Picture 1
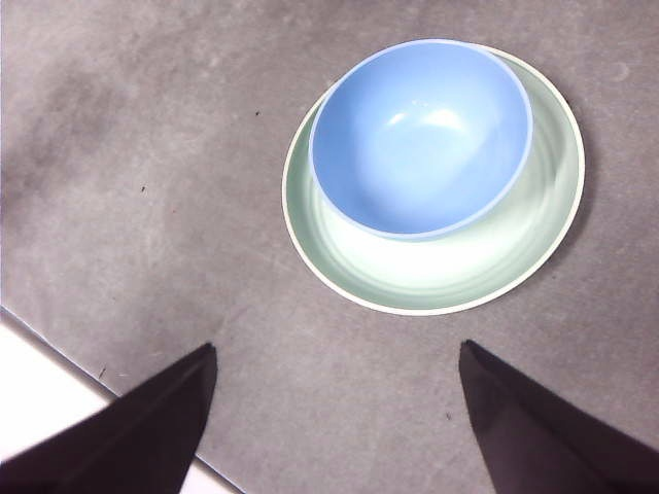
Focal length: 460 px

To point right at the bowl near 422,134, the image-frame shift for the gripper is up.
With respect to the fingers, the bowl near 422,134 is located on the right.
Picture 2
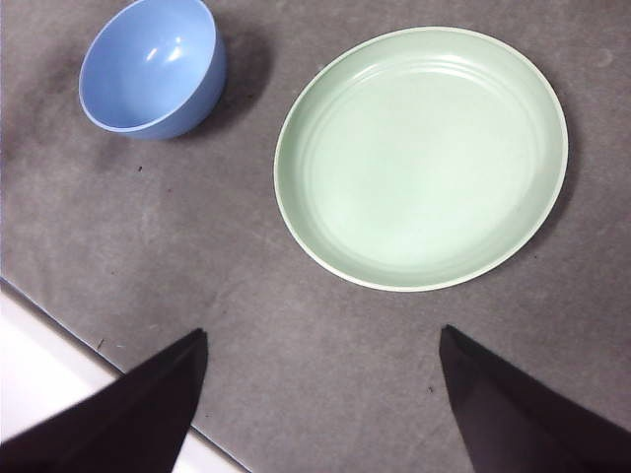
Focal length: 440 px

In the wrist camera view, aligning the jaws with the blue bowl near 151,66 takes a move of 17 cm left and 7 cm up.
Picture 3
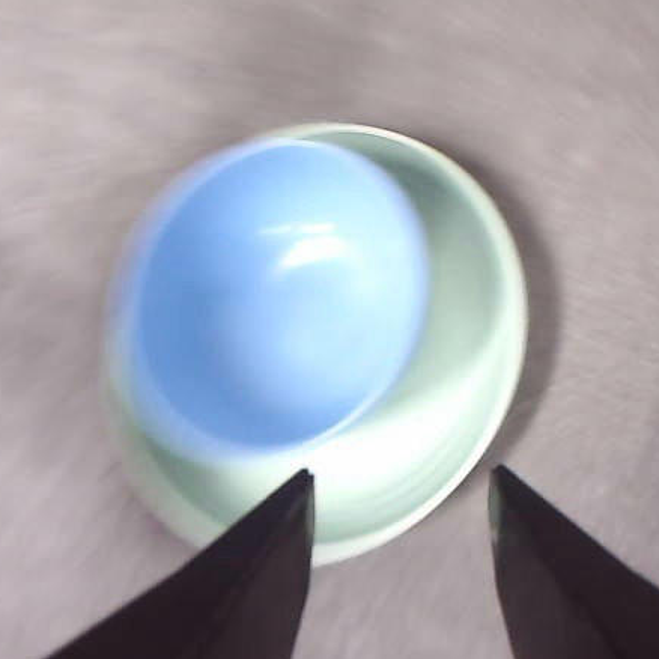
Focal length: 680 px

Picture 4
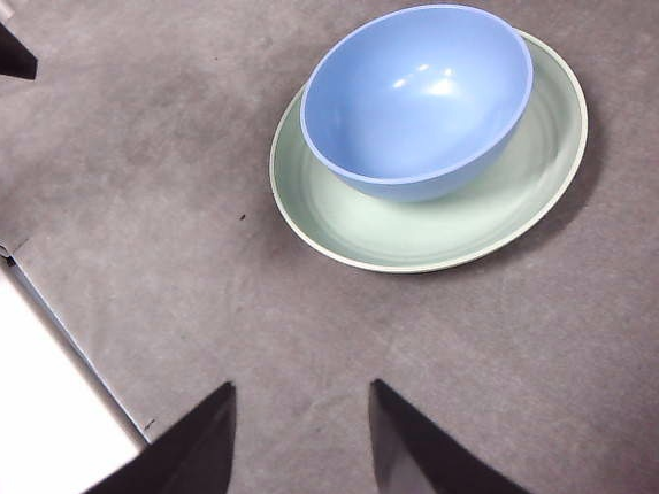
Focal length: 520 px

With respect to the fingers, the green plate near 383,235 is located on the right.
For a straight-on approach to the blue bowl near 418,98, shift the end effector 8 cm right and 6 cm up.
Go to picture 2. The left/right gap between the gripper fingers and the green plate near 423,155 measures 7 cm right.
